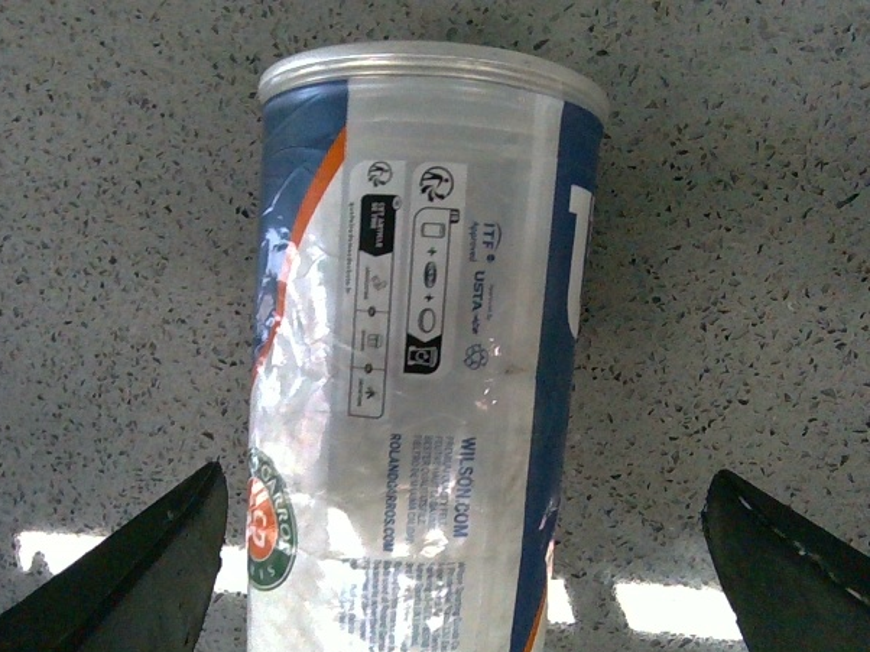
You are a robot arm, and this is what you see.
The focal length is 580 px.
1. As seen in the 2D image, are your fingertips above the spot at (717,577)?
Yes.
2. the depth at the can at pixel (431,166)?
91 millimeters.
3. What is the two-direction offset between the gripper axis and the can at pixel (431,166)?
Left by 4 millimeters; up by 50 millimeters.
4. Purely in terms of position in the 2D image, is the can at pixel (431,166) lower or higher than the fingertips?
Higher.
